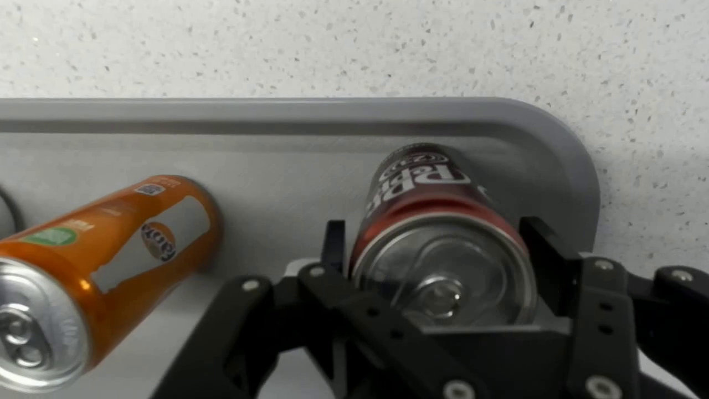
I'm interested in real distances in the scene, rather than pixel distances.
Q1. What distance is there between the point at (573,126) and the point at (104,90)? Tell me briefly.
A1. It comes to 24.7cm.

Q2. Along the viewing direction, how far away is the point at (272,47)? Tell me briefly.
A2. It's 20.5cm away.

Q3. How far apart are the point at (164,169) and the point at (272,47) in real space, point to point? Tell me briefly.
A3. Best guess: 9.2cm.

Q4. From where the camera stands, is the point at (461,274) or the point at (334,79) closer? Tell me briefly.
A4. The point at (461,274) sits closer.

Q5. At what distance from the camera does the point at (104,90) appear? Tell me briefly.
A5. Somewhere near 22.0cm.

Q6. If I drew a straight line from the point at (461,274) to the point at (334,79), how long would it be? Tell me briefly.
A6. About 12.5cm, straight-line.

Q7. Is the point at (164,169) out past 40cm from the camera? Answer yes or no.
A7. no

